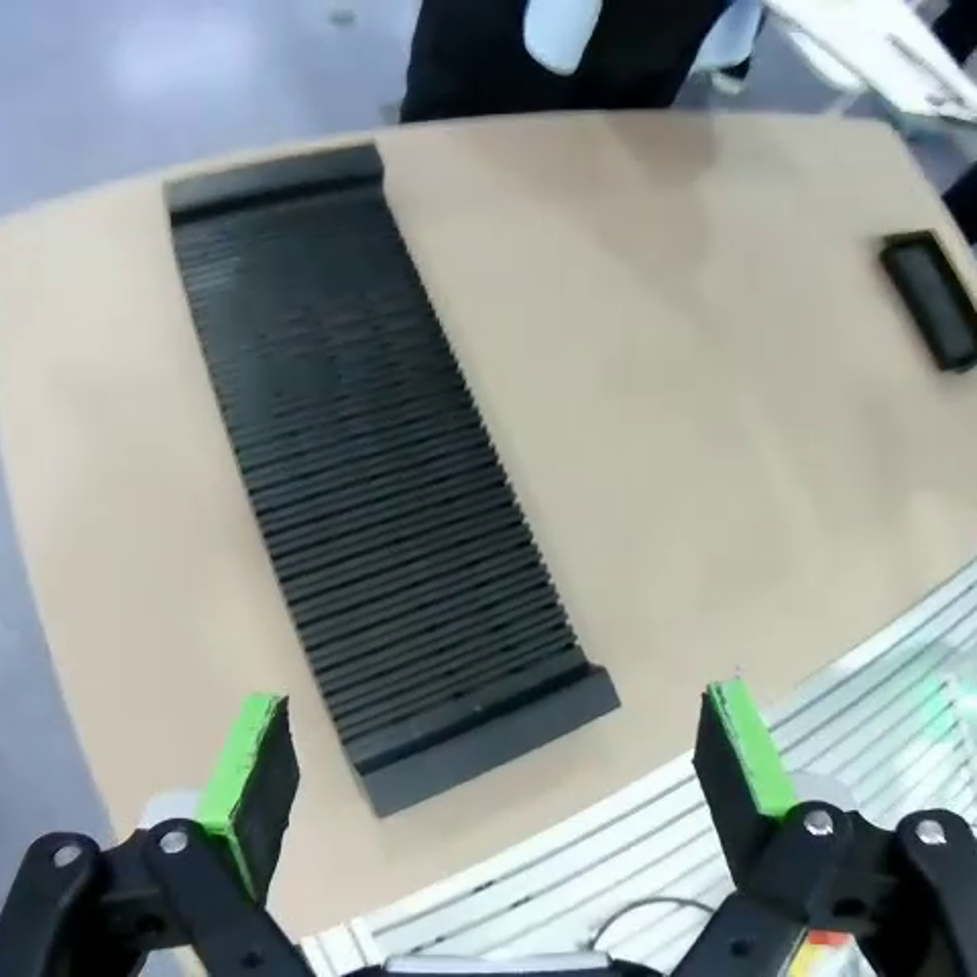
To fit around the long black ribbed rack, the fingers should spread 6.8 inches.
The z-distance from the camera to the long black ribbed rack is 18.8 inches.
